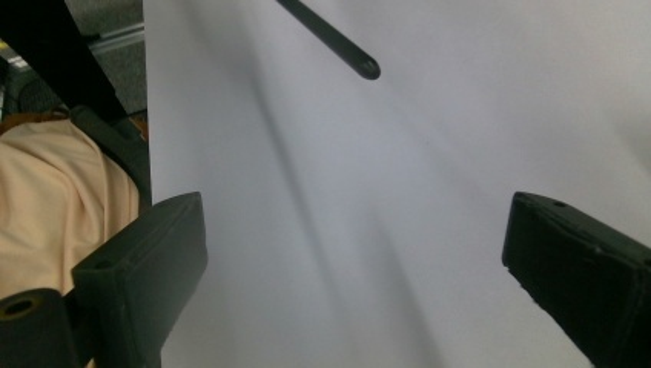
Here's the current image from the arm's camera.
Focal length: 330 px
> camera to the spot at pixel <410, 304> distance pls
about 169 mm
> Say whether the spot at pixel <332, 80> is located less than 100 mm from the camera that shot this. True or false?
false
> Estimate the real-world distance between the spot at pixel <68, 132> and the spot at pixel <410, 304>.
about 343 mm
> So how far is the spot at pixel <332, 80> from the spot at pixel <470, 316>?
about 167 mm
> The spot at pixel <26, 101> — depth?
about 1118 mm
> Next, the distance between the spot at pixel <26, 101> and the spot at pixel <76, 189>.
about 1223 mm
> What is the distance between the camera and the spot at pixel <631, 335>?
about 60 mm
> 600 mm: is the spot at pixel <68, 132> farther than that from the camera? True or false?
false
